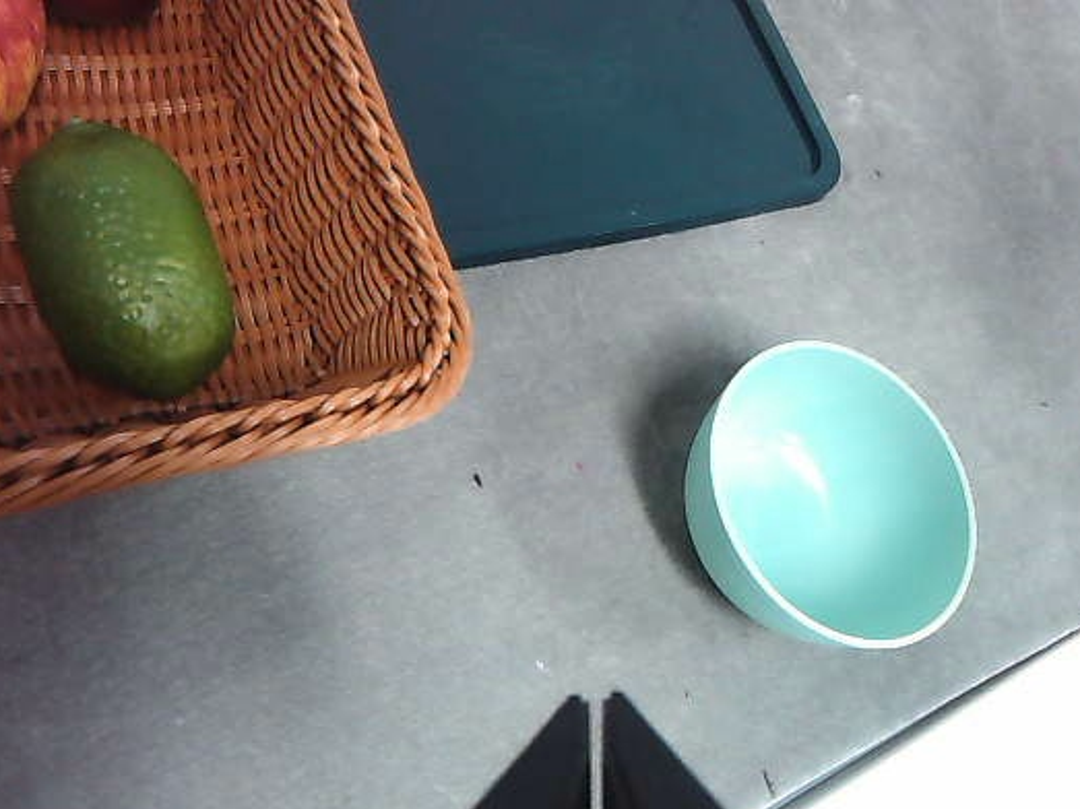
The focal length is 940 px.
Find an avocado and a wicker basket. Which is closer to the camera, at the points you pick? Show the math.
Avocado: pixel (120, 256), depth ≈ 25.6 cm
Wicker basket: pixel (366, 248), depth ≈ 31.0 cm
Comparison: 25.6 < 31.0
Answer: avocado
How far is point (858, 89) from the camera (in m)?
0.517
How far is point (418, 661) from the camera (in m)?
0.316
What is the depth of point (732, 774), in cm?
35.3
